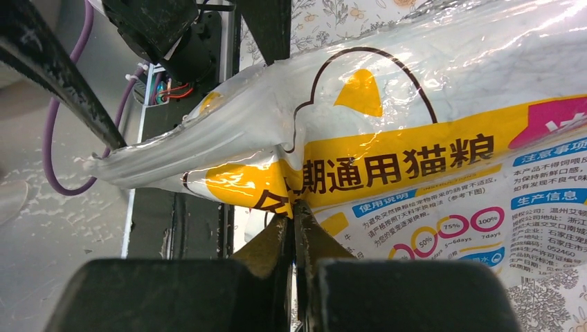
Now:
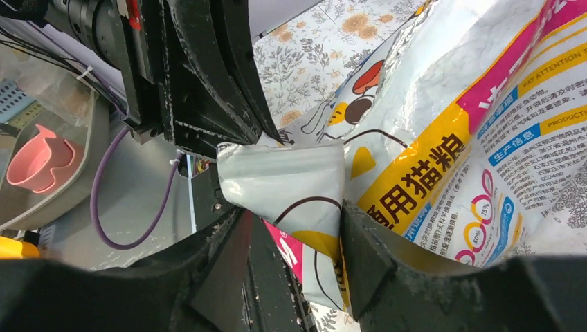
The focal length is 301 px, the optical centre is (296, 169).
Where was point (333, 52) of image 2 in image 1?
[355, 9]
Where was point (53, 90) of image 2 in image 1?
out of view
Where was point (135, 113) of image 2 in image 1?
moved
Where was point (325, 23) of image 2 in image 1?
out of view
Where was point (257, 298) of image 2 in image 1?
hidden
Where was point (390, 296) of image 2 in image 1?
on the gripper
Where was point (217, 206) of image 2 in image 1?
hidden
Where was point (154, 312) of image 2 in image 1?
on the gripper
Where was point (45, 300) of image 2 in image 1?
on the gripper
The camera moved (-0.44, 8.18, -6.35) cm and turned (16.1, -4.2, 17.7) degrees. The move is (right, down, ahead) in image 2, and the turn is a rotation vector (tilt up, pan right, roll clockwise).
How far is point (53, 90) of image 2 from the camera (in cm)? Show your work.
Same point in image 1: out of view, so can't triangulate
Depth ≈ 66.3 cm
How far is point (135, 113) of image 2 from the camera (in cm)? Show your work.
Same point in image 1: it moved, so can't triangulate
Depth ≈ 18.1 cm
